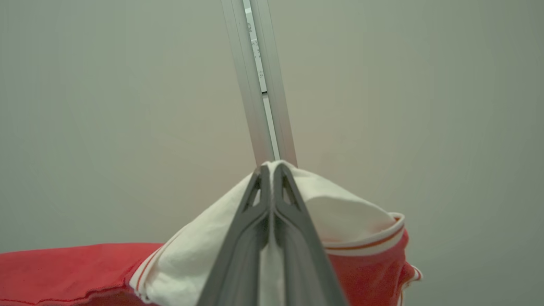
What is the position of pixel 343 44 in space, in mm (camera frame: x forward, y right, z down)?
(440, 122, -185)

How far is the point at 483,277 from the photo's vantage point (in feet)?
1.643

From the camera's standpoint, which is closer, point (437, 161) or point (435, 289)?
point (437, 161)

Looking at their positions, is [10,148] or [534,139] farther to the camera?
[10,148]

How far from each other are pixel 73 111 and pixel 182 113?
0.738 ft

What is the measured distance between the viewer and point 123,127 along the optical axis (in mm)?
487

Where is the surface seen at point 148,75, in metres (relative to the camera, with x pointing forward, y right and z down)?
(0.464, -0.228, -0.143)

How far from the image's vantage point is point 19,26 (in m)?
0.451

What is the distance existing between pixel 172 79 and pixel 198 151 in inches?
5.57

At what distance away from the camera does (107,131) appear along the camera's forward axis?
49.0cm

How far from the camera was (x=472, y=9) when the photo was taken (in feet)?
1.344

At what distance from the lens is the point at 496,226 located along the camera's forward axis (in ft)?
1.565

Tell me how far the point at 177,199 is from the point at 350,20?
0.458m

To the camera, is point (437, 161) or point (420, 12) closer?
point (420, 12)

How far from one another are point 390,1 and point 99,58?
52.3 cm

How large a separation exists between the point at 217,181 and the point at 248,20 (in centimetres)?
29.7

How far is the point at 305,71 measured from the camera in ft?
1.481

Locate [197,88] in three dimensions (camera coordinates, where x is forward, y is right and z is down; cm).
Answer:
(46.3, -13.5, -11.8)

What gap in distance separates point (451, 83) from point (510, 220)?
27.8 cm

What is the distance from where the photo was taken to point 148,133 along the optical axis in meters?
0.486

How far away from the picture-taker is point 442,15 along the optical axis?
0.417 meters
